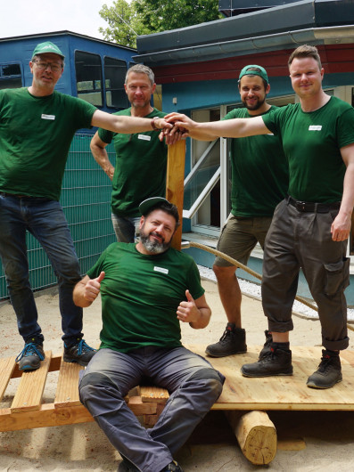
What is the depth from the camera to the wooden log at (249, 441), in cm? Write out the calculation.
Edges: (244, 411), (268, 464)
Real size across the line of sight ≈ 30.8 cm
Size in pixels = sqrt((268 - 244)^2 + (464 - 411)^2) = 58 px
Focal length ≈ 600 px
Distance from the camera = focal length * real size / size in pixels = 600 * 30.8 / 58 = 318.6 cm
